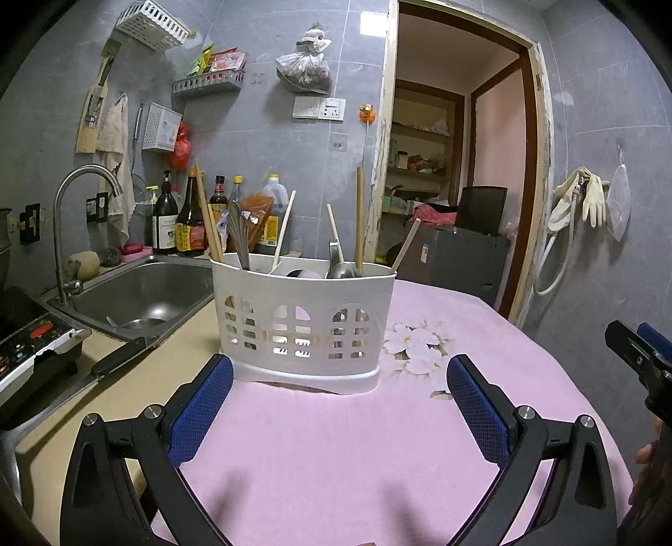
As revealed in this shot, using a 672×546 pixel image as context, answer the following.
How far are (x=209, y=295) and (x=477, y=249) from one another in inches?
50.78

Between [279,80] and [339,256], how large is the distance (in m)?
0.832

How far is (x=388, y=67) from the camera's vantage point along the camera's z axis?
0.669 meters

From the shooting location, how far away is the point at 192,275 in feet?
2.043

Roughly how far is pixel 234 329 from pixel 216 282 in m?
0.051

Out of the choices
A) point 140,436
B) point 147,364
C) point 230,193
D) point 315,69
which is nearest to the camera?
point 140,436

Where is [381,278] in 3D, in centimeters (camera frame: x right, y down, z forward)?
(3.9, -0.5, 22.8)

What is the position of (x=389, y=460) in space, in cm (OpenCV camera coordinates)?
(4.3, 14.6, 17.3)

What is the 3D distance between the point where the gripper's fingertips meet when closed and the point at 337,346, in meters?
0.115

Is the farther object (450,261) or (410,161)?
(410,161)

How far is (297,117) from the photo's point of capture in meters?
0.730

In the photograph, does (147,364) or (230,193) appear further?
(230,193)

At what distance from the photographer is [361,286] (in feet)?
0.736

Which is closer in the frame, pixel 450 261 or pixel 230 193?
pixel 230 193

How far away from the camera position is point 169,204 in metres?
0.644

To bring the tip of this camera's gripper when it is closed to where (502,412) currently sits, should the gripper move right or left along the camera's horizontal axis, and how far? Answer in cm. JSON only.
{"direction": "right", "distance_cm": 5.4}

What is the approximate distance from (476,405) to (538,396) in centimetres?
29.1

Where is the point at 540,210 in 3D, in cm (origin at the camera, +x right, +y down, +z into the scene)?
(84.7, -30.6, 79.7)

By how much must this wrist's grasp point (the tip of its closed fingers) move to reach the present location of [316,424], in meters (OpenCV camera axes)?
(-0.019, 0.093, 0.079)

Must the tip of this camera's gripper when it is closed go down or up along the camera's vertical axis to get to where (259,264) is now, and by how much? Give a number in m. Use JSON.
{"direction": "up", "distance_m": 0.057}

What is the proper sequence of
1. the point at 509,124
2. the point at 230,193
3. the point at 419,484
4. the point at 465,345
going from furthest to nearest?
the point at 509,124 > the point at 230,193 > the point at 465,345 > the point at 419,484

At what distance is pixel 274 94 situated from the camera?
2.310ft

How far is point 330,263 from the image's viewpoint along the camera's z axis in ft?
0.884

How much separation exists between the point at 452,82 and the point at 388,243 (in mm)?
1638

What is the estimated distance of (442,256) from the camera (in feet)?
4.029

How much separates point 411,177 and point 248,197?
1.649 m

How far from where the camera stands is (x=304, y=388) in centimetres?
25.7
